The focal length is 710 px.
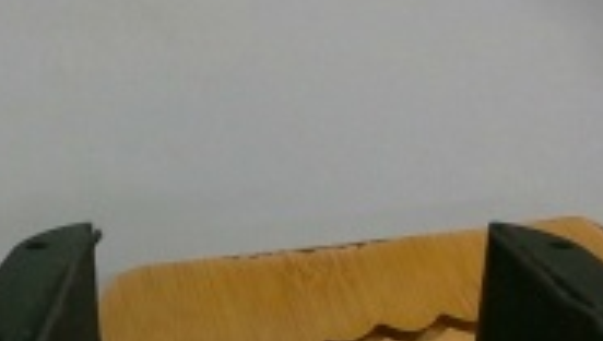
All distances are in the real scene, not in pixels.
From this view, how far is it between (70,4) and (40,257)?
15.9cm

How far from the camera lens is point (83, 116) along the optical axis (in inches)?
7.67

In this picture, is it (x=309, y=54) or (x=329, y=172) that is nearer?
(x=329, y=172)

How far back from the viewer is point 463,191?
0.215m

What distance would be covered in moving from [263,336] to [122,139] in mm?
72

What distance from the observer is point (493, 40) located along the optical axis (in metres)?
0.270

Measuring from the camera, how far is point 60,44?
211 millimetres

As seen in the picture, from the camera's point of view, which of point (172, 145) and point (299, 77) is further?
point (299, 77)

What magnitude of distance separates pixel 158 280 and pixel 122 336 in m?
0.016

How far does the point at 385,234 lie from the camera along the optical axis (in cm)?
19.6

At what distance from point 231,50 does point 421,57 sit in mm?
68

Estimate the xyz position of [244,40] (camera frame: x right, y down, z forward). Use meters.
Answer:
(-0.019, -0.042, 0.234)

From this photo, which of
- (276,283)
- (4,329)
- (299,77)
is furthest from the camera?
(299,77)

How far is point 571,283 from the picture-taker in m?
0.084

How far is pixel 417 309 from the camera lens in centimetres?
17.1

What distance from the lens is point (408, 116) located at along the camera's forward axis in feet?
0.756

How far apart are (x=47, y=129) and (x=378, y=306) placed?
0.099 meters

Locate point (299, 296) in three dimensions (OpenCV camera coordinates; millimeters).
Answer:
(-1, 29, 164)

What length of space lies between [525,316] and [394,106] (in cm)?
14.7

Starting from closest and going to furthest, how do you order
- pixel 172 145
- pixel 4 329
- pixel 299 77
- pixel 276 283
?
pixel 4 329
pixel 276 283
pixel 172 145
pixel 299 77

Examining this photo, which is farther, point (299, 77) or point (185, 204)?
point (299, 77)

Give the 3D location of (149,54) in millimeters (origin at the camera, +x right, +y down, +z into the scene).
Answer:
(-47, -36, 218)

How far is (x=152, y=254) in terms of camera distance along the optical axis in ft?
0.563
